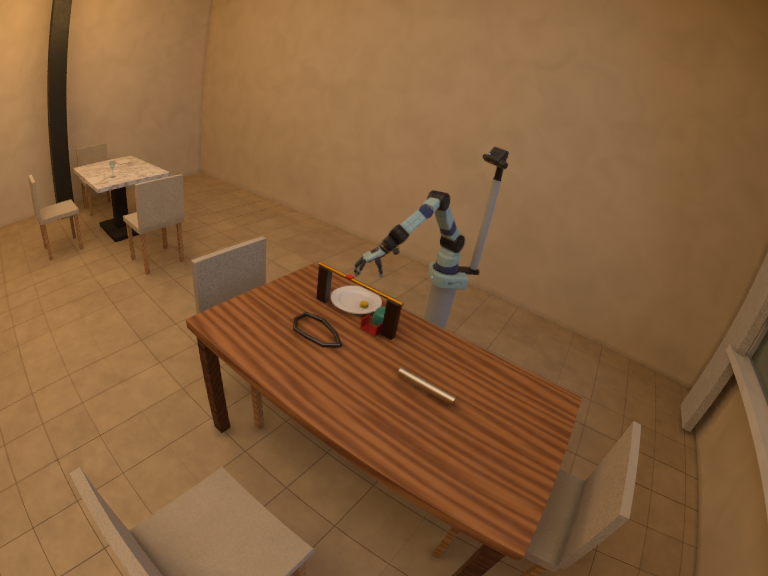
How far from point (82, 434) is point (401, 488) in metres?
1.905

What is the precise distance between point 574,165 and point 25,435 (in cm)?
456.2

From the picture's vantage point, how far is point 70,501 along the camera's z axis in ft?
4.106

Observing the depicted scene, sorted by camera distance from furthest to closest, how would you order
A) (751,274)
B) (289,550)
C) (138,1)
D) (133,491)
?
1. (138,1)
2. (751,274)
3. (133,491)
4. (289,550)

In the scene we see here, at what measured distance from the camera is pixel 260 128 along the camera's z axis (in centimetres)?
501.2

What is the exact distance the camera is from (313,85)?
13.887 ft

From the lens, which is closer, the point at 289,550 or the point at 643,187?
the point at 289,550

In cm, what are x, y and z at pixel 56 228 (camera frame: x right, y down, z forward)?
(-430.4, -78.2, 365.9)

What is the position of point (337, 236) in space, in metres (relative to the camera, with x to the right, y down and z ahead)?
(-0.561, -0.621, 4.541)

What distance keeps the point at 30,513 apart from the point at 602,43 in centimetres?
503.7

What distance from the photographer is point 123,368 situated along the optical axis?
213.4 cm

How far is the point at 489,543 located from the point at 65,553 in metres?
1.871

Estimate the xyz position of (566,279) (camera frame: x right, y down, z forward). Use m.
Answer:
(1.739, -0.081, 3.345)

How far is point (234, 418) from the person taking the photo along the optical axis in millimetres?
2031

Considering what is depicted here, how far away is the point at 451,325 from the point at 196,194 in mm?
4355

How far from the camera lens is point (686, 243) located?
2553mm

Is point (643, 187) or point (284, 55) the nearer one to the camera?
point (643, 187)

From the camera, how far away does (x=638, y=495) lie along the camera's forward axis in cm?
181.8

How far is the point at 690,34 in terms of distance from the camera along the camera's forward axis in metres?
1.889

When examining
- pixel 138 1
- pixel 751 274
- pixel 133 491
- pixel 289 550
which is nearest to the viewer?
pixel 289 550

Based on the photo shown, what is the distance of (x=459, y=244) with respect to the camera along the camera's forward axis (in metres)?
2.224

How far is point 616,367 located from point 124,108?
728.0cm
